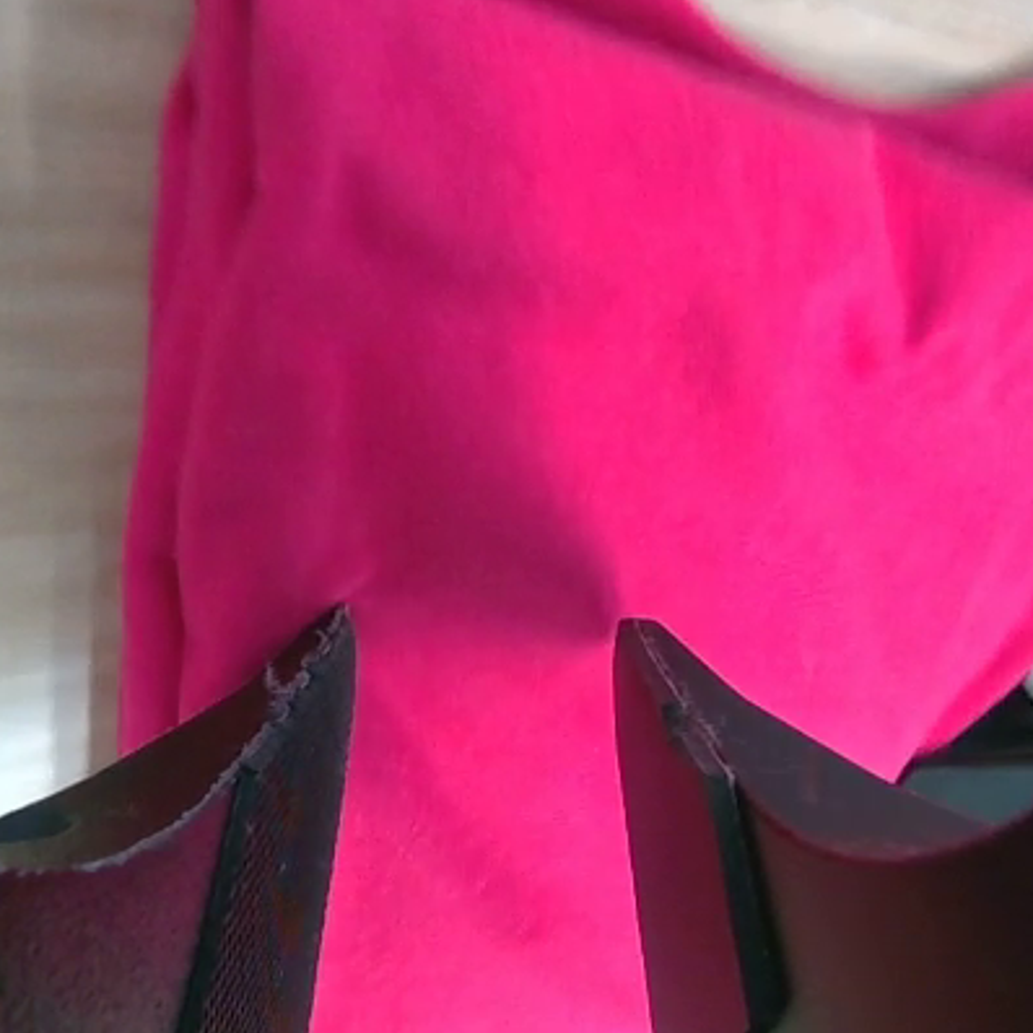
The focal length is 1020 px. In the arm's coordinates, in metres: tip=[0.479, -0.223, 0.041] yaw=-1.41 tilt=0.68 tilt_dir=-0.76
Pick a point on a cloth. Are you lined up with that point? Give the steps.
Cloth: at (567, 323)
Where the gripper would land, going straight down: (457, 598)
Offset right in the image ≈ 0.020 m
Offset up in the image ≈ 0.040 m
Image right, in the arm's axes = (cos(yaw), sin(yaw)) = (cos(-1.41), sin(-1.41)) = (0.160, -0.987)
Image up, in the arm's axes = (-sin(yaw), cos(yaw)) = (0.987, 0.160)
Move = offset right × image right + offset up × image up = 0.020 × (0.160, -0.987) + 0.040 × (0.987, 0.160) = (0.043, -0.013) m
Goal = tip + move = (0.479, -0.223) + (0.043, -0.013) = (0.522, -0.236) m
Length of the move = √(0.043² + (-0.013)²) = 0.045 m
Lined up (within 0.02 m)? 0.045 ≥ 0.02, so no
